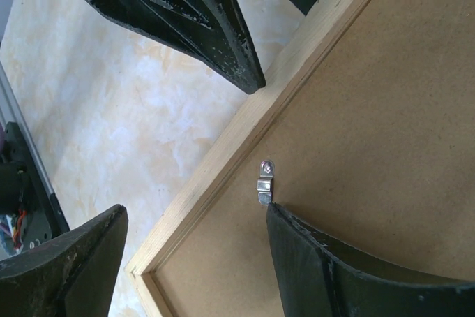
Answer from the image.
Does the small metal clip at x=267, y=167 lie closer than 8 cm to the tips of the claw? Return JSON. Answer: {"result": true}
